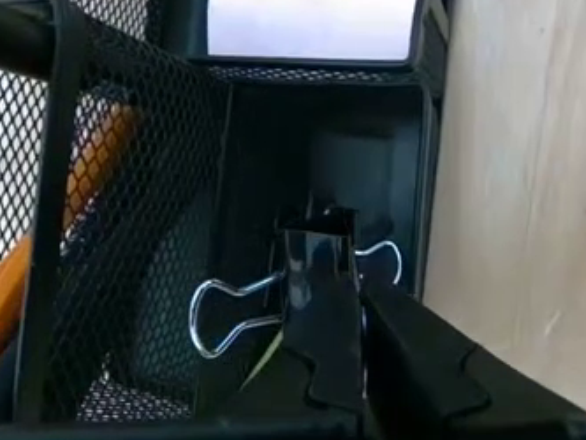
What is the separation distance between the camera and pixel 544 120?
0.157m

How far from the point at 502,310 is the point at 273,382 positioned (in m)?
0.114

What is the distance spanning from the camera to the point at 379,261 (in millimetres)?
170

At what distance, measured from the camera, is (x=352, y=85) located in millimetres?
168

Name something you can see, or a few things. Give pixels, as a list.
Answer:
- mesh organizer (132,206)

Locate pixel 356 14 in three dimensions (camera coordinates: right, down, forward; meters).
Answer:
(0.020, -0.064, 0.174)

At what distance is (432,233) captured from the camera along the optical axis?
0.554 ft

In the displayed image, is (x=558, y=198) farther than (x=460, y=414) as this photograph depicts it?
Yes

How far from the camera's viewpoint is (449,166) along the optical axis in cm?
16.7

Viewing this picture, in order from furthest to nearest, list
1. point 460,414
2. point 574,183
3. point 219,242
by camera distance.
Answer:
point 219,242 → point 574,183 → point 460,414

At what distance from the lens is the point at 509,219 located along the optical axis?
0.161m

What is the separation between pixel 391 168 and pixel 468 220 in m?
0.027

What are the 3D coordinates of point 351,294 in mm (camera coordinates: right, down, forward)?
(10, 12, 96)

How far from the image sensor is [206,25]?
194 millimetres

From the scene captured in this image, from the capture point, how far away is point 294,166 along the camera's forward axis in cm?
17.7

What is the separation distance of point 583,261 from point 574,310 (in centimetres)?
1.4

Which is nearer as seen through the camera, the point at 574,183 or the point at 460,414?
the point at 460,414

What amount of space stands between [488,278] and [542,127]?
45 mm
